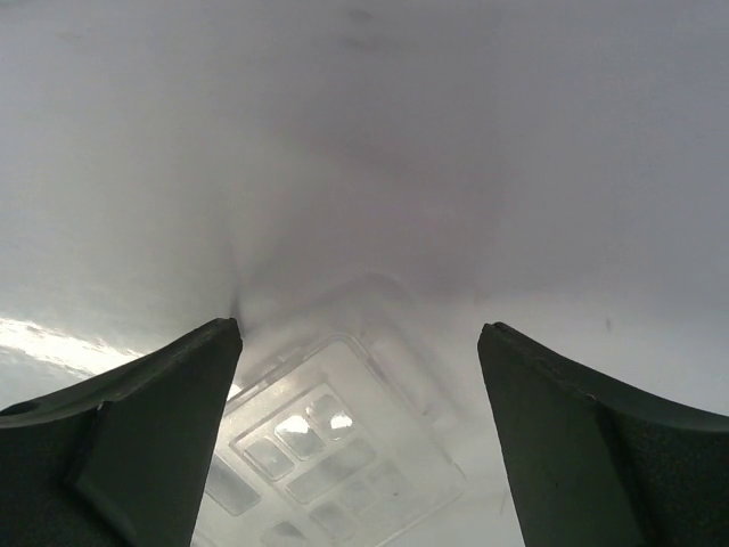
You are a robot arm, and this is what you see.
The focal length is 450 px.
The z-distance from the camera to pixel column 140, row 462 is 8.6 cm.
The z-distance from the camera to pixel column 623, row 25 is 13.8 cm.
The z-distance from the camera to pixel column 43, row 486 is 6.1 cm.
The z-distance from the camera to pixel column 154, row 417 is 9.1 cm.
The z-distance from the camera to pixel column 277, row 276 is 14.9 cm.
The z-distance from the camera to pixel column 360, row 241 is 14.9 cm.
